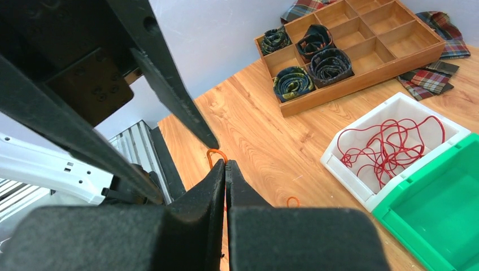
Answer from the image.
Planning a pinch grasp: is the white bin at (401, 107) narrower than the 58mm finger gap? Write 1 for yes and 0 for no.
0
I want to know how far the white bin at (401, 107) is from the plaid cloth at (436, 19). [mm]
305mm
Which lies at the greater depth: the white bin at (401, 107) or the plaid cloth at (436, 19)?
the plaid cloth
Compute the depth of the wooden tray at (390, 43) in camera coordinates. [mm]
559mm
Estimate the physical length of the white bin at (401, 107) from the picture. [mm]
185mm
